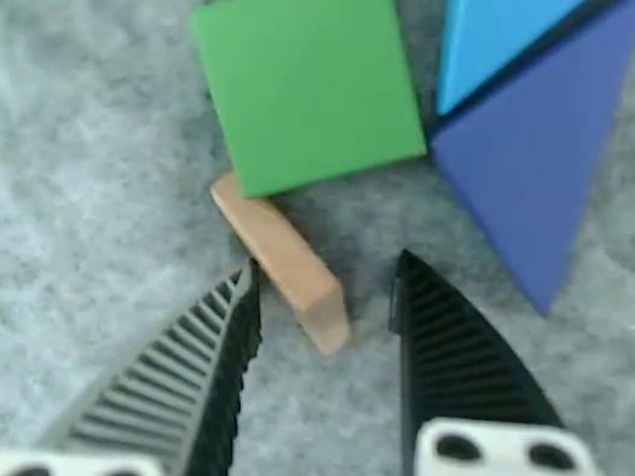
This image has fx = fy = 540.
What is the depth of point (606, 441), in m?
0.137
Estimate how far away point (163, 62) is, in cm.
10.6
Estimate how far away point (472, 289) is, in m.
0.122
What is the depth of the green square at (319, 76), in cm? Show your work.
Physical size ≈ 3.5 cm
Edges: (215, 104), (405, 54)
Apparent size = √((405 − 215)² + (104 − 54)²) = 196 px
Distance from the camera = focal length × physical size / apparent size = 540 × 3.5 / 196 = 9.6 cm
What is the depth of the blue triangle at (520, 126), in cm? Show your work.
Physical size ≈ 2.7 cm
Edges: (465, 110), (600, 151)
Apparent size = √((600 − 465)² + (151 − 110)²) = 141 px
Distance from the camera = focal length × physical size / apparent size = 540 × 2.7 / 141 = 10.3 cm
